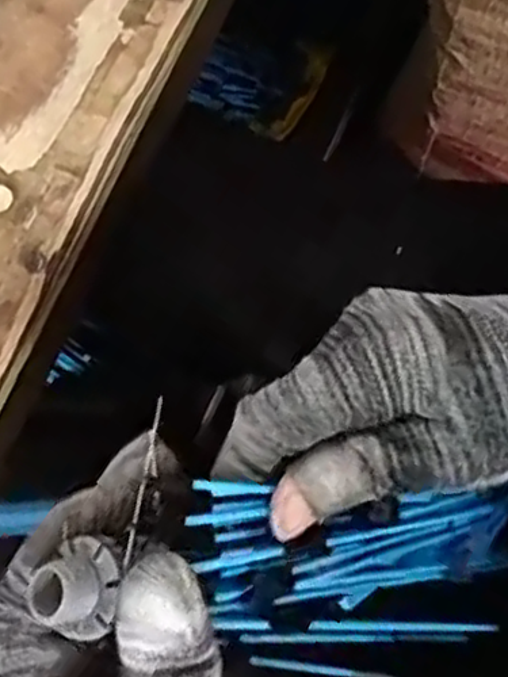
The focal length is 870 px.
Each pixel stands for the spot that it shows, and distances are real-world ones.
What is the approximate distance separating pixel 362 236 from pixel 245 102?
0.61 meters

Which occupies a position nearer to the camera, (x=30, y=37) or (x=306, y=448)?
(x=306, y=448)

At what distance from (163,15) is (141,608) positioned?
0.878 ft

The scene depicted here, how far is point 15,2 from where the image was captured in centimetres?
39.6

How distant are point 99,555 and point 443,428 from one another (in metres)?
0.11

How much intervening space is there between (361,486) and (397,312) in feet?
0.18

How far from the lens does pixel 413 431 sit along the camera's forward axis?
272mm

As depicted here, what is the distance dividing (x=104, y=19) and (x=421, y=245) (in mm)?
201

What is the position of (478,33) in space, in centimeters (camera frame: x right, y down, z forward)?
(16.4, -22.2, 60.2)

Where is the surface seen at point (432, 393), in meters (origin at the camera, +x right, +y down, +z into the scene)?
(0.055, 0.016, 0.267)

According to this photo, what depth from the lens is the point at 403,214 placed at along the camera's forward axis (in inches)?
18.21

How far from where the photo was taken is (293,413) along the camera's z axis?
0.885 feet

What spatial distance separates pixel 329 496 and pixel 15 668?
9.7cm

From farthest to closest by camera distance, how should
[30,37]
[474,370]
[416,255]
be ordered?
[416,255] > [30,37] > [474,370]

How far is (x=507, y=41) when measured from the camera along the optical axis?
599mm

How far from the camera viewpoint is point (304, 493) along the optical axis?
272mm

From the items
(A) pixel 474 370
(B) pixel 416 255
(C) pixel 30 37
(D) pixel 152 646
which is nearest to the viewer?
(D) pixel 152 646

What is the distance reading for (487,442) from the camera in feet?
0.88

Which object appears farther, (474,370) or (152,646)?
(474,370)

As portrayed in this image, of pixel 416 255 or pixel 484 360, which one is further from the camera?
pixel 416 255

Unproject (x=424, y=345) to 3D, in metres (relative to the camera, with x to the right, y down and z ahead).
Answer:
(0.053, 0.002, 0.267)

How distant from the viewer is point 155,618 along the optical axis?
22.1 cm

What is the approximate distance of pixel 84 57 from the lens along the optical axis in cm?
38.6
